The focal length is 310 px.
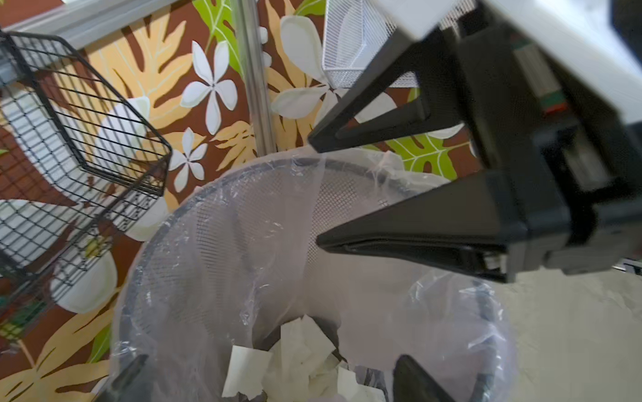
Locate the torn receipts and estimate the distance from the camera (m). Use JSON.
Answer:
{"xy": [304, 380], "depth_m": 0.370}

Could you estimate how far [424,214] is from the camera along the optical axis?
11.3cm

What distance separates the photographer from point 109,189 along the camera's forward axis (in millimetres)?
357

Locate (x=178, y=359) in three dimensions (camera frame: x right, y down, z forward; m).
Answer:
(-0.105, 0.109, 0.215)

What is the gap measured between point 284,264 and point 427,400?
271 millimetres

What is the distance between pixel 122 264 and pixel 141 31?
29.4cm

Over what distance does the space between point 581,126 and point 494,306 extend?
0.410ft

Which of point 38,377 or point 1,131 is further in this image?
point 38,377

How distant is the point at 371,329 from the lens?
0.824 feet

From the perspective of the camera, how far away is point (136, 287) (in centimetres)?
19.9

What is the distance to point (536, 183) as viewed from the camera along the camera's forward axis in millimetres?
95

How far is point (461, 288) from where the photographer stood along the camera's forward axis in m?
0.201

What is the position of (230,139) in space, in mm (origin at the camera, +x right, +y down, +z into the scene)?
(-180, -114, 588)

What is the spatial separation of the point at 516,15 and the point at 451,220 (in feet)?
0.180

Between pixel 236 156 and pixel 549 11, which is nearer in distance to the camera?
pixel 549 11

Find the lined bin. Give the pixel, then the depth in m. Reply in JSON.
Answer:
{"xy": [215, 231], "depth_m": 0.281}

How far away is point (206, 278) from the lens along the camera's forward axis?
287mm

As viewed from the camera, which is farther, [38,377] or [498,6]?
[38,377]

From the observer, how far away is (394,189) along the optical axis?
0.259 meters
